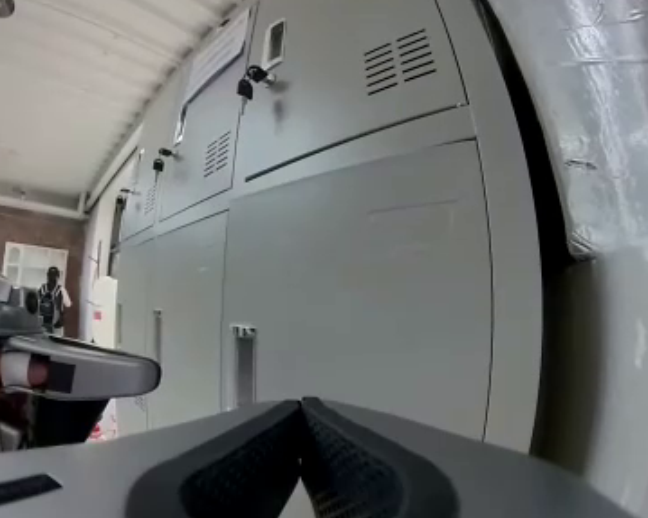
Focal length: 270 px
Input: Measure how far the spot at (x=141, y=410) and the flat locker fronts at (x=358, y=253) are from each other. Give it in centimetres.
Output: 60.0 centimetres.
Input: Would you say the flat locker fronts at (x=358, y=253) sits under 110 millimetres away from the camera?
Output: Nope.
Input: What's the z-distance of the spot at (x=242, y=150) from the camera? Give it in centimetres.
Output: 34.1 centimetres.
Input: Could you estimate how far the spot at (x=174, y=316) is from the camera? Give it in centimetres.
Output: 40.8 centimetres.
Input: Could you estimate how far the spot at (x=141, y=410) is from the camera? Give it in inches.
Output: 18.8 inches.
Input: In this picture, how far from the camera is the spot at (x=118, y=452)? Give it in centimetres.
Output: 5.1 centimetres.
